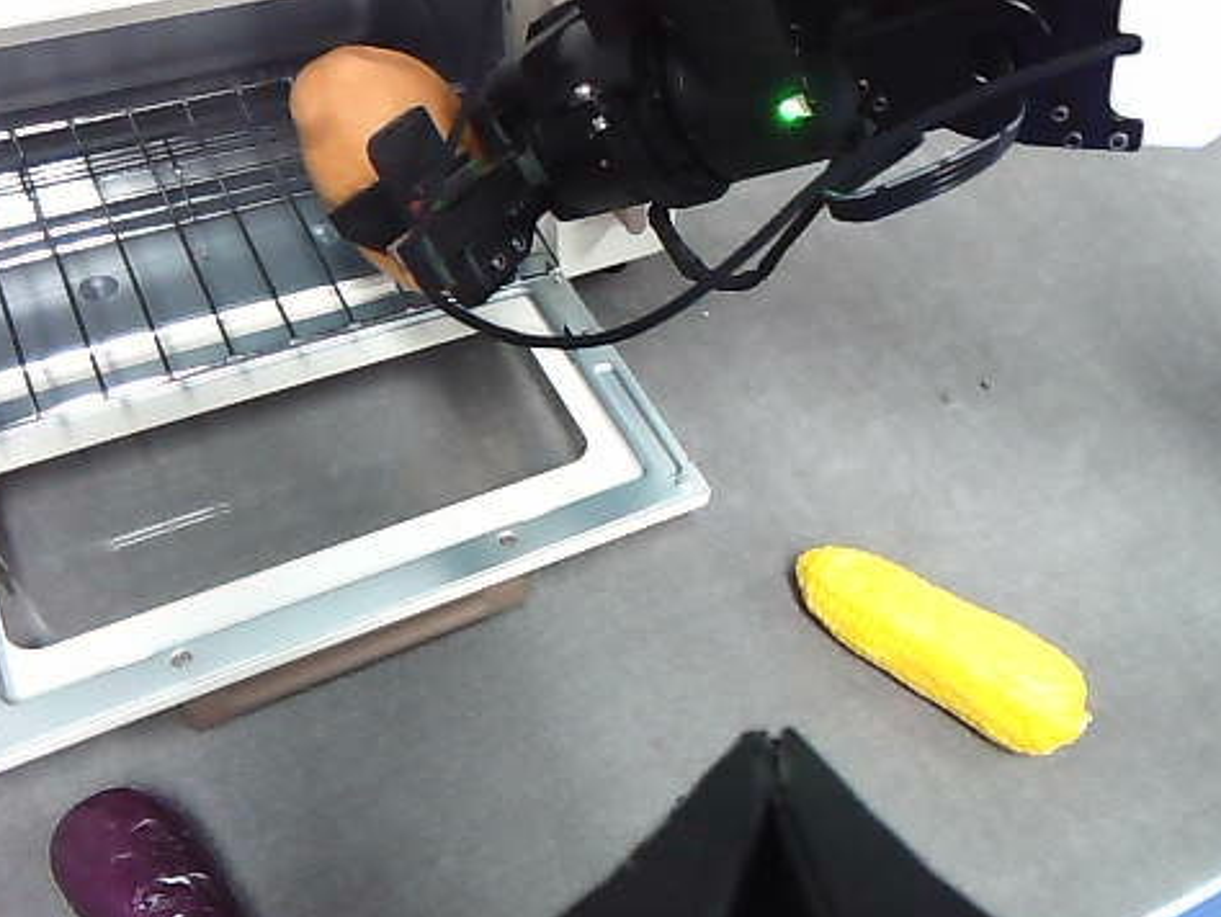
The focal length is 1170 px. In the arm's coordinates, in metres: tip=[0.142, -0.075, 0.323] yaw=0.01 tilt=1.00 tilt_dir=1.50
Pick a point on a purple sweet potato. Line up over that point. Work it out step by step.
Purple sweet potato: pixel (163, 895)
Spot straight below the gripper: below the picture
Offset right in the picture ~ -0.164 m
Offset up in the picture ~ 0.083 m
Picture right, in the arm's axes = (cos(yaw), sin(yaw)) = (cos(0.01), sin(0.01)) = (1.000, 0.010)
Picture up, in the arm's axes = (-sin(yaw), cos(yaw)) = (-0.010, 1.000)
Move = offset right * picture right + offset up * picture up = -0.164 * (1.000, 0.010) + 0.083 * (-0.010, 1.000) = (-0.165, 0.081) m
Target = tip + move = (0.142, -0.075) + (-0.165, 0.081) = (-0.023, 0.006) m
Length of the move = sqrt((-0.165)**2 + 0.081**2) = 0.184 m
Already lined up (within 0.02 m)? 0.184 >= 0.02, so no
